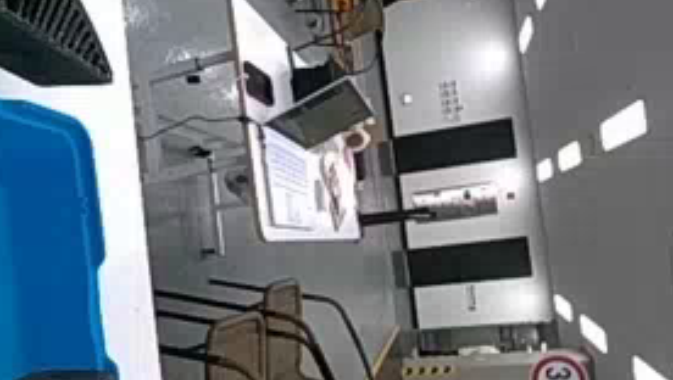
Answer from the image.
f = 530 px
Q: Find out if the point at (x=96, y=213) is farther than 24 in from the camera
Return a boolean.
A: false
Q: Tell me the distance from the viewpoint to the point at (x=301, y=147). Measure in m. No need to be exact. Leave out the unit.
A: 1.54
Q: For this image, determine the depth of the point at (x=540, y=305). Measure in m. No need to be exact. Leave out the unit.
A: 7.73
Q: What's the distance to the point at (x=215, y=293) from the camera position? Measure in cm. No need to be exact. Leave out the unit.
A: 246
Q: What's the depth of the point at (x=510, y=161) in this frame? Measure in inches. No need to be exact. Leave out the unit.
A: 302
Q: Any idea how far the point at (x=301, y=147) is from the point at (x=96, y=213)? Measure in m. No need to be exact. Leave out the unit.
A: 1.12
